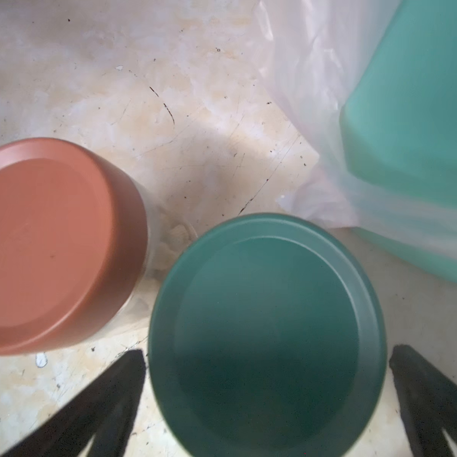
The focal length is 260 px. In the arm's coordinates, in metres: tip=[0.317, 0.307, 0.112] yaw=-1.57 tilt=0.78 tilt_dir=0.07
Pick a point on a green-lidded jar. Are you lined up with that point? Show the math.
Green-lidded jar: at (266, 328)
Going straight down, the gripper lands at: (267, 370)
Error right in the image: about 0.000 m
Error up in the image: about 0.014 m
Image right, in the arm's axes = (cos(yaw), sin(yaw)) = (cos(-1.57), sin(-1.57)) = (0.001, -1.000)
Image up, in the arm's axes = (-sin(yaw), cos(yaw)) = (1.000, 0.001)
Move = error right * image right + error up * image up = 0.000 * (0.001, -1.000) + 0.014 * (1.000, 0.001) = (0.014, 0.000) m
Goal = tip + move = (0.317, 0.307) + (0.014, 0.000) = (0.331, 0.307) m
Length of the move = sqrt(0.014^2 + 0.000^2) = 0.014 m
Lined up (within 0.02 m)? 0.014 < 0.02, so yes
